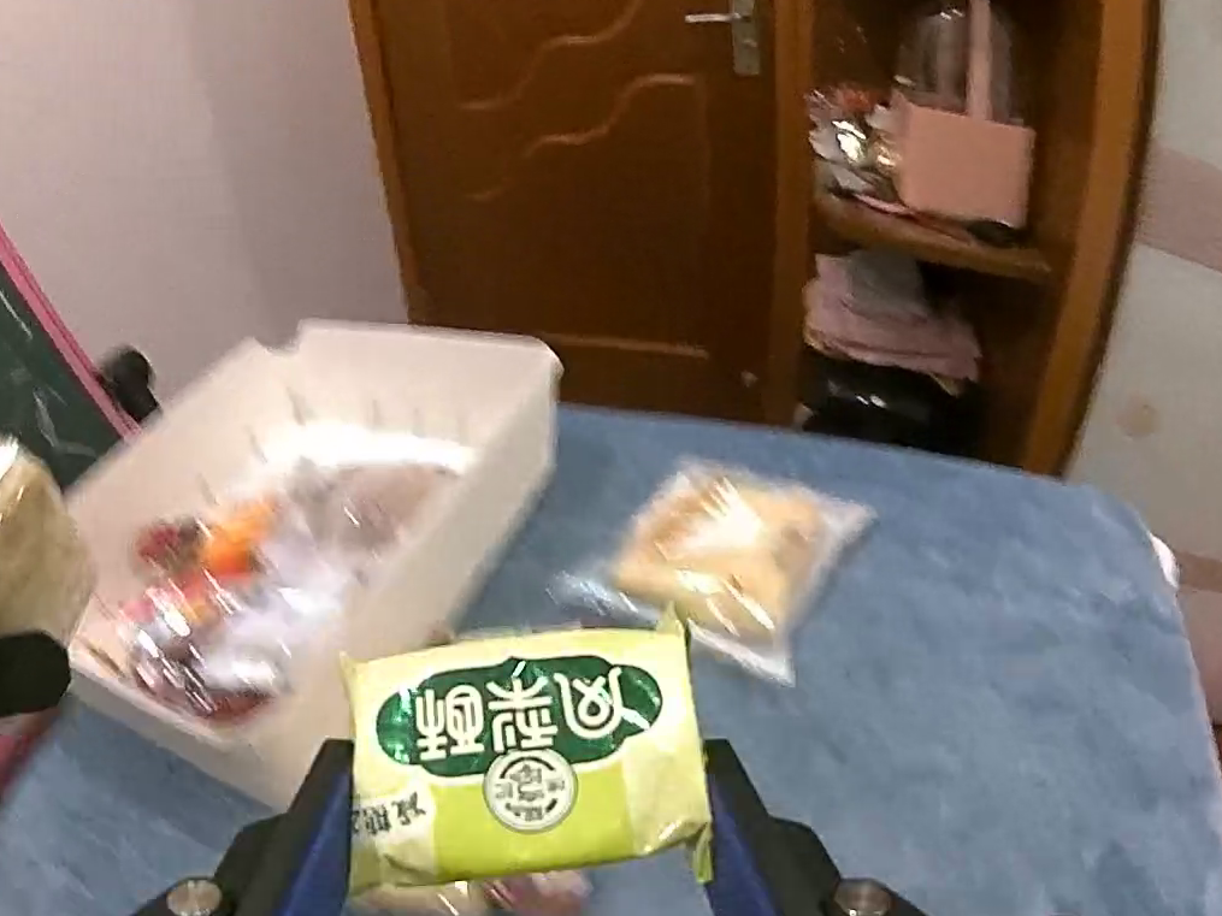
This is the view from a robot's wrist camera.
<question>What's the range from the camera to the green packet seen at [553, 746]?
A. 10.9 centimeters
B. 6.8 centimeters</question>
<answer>A. 10.9 centimeters</answer>
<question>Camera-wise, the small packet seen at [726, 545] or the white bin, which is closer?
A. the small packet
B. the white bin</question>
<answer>A. the small packet</answer>
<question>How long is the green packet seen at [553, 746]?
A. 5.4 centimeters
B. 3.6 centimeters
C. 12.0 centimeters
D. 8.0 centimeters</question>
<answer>A. 5.4 centimeters</answer>
